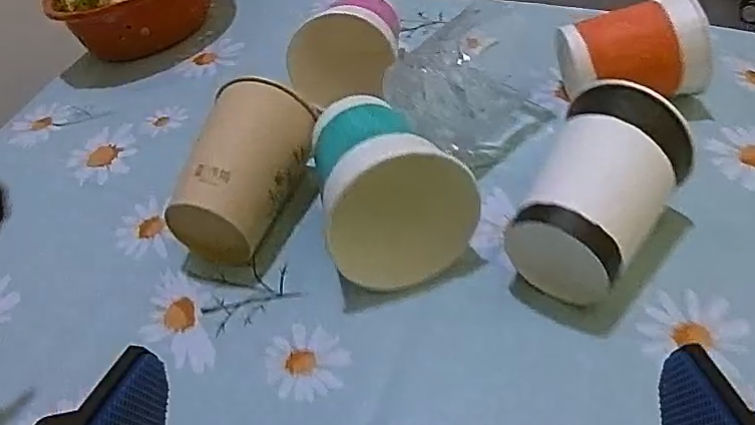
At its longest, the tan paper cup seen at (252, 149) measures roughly 10.3 centimetres.
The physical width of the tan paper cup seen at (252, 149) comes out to 5.8 centimetres.
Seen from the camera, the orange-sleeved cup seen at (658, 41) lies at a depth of 35.6 centimetres.
